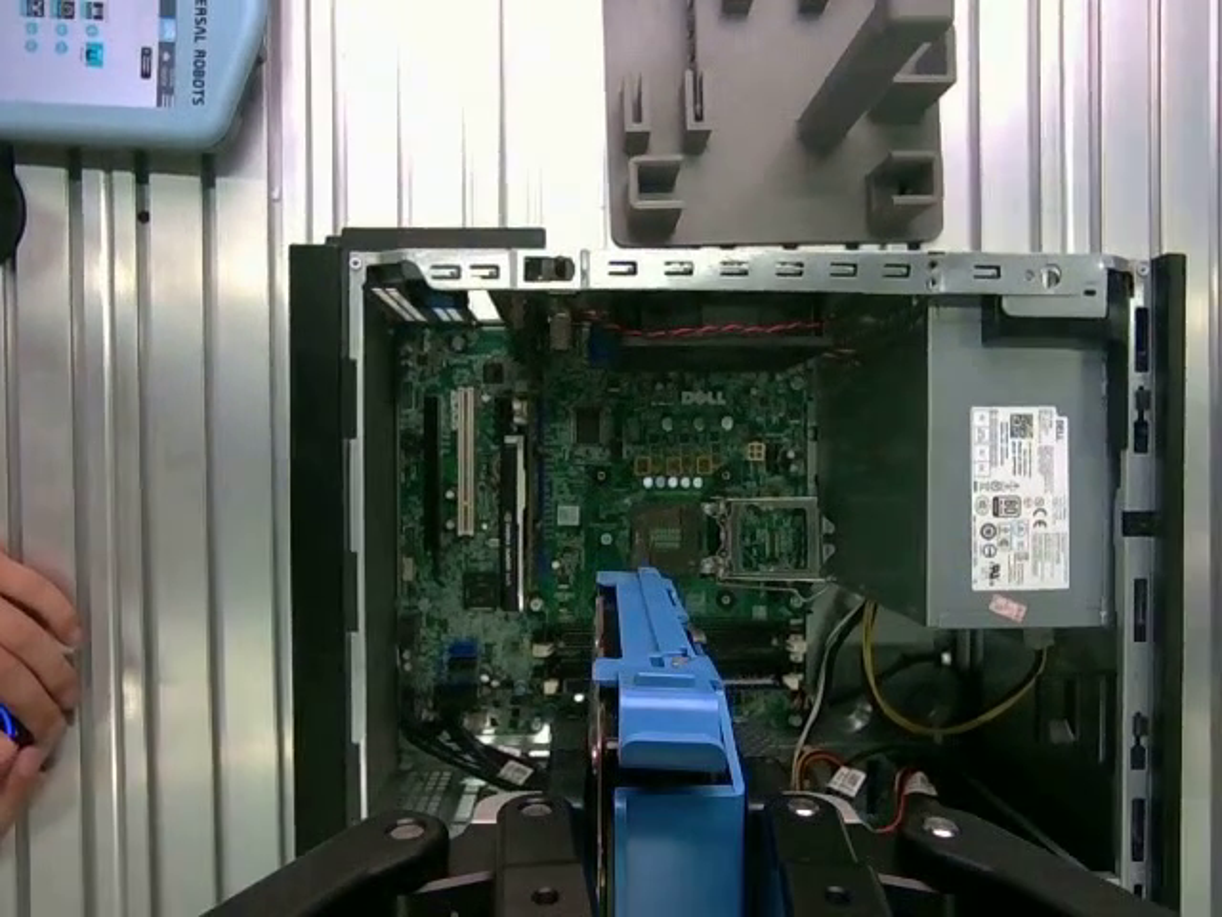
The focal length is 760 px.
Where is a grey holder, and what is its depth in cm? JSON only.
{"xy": [774, 123], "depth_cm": 46.6}
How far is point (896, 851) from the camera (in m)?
0.112
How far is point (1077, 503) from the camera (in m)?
0.319
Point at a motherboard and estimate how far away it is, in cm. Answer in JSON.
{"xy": [554, 472], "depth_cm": 45.2}
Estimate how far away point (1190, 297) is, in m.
0.485
